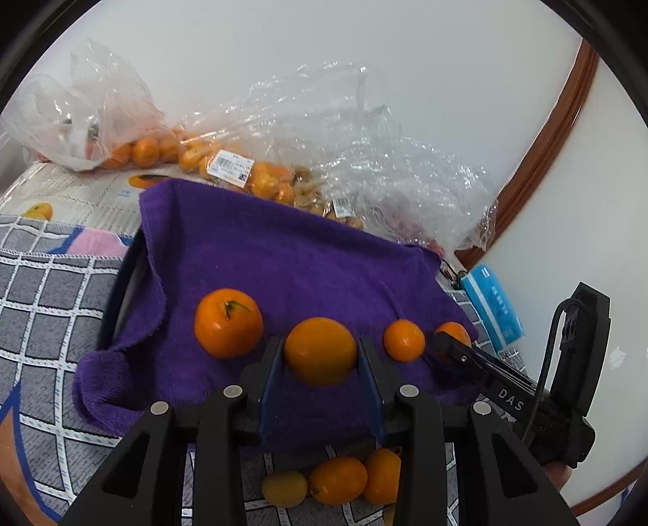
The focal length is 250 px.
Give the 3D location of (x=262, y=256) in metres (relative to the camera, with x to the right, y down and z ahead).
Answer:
(-0.053, -0.023, 0.226)

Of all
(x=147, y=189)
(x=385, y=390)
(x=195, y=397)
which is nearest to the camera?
(x=385, y=390)

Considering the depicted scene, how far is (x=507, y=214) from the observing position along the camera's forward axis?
20.68 inches

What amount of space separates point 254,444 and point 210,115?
0.35 metres

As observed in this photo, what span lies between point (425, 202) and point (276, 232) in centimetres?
21.7

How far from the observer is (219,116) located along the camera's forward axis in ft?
0.82

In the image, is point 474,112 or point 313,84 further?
point 474,112

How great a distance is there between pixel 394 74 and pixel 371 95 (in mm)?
60

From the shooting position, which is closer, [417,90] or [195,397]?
[195,397]

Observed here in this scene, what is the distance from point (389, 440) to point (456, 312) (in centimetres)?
25.1

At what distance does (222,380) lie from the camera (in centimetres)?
13.2

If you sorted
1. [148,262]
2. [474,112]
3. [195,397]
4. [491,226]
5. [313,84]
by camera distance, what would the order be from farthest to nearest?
[491,226], [474,112], [313,84], [148,262], [195,397]

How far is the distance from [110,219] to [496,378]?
0.33 m

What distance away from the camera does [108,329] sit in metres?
0.09

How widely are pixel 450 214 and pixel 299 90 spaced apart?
27.5 centimetres

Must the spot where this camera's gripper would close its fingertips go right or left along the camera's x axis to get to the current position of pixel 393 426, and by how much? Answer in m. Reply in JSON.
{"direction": "right", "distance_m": 0.024}

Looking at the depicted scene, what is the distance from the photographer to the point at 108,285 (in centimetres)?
12.7

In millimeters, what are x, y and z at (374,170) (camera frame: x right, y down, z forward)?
(75, -153, 316)

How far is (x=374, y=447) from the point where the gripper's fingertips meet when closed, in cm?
9.7

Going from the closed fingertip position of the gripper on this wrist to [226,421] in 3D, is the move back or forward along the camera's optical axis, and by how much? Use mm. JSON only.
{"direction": "back", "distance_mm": 68}

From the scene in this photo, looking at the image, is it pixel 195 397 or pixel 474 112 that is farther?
pixel 474 112

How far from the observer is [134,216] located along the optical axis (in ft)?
0.59

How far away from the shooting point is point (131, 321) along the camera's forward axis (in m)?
0.11

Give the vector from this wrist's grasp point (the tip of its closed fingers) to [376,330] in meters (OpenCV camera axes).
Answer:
(0.054, 0.013, 0.101)

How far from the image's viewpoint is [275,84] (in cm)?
23.5

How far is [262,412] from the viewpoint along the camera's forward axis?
71mm

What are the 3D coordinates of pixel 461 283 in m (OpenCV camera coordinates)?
(0.268, 0.005, 0.420)
